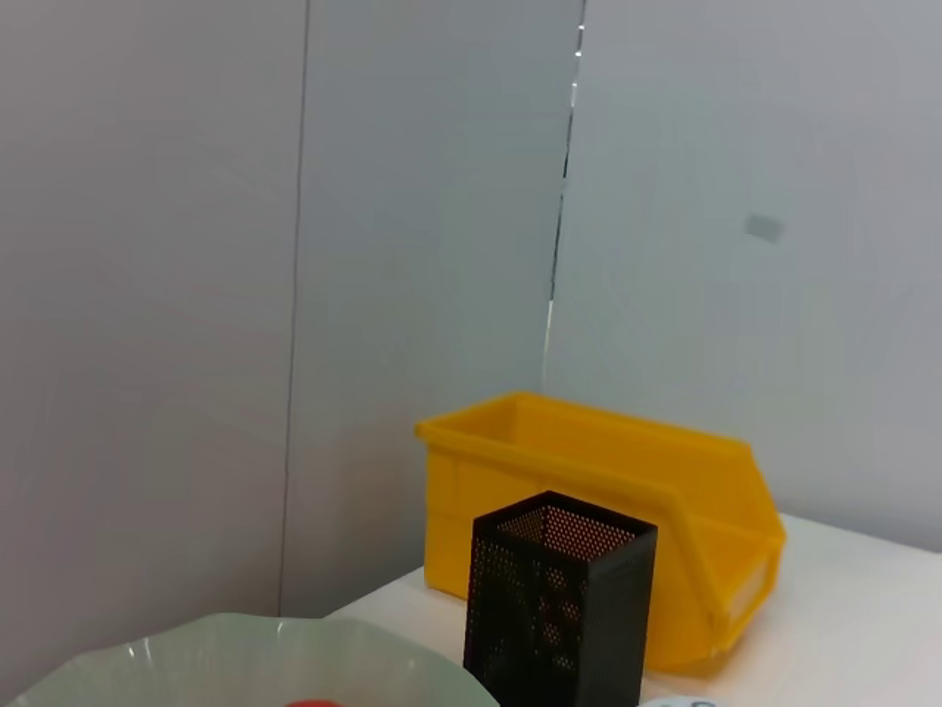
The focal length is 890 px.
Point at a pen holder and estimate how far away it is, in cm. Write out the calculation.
Pixel: (560, 604)
Edges: (468, 595), (648, 608)
Span in pixels = √((648 − 468)² + (608 − 595)²) = 180 px
Real span ≈ 9.4 cm
Depth = focal length × real span ÷ span in pixels = 890 × 9.4 ÷ 180 = 46.5 cm
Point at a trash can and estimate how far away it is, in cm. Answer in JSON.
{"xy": [618, 488], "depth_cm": 51.5}
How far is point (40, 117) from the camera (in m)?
0.411
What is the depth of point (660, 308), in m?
0.872
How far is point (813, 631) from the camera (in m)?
0.604
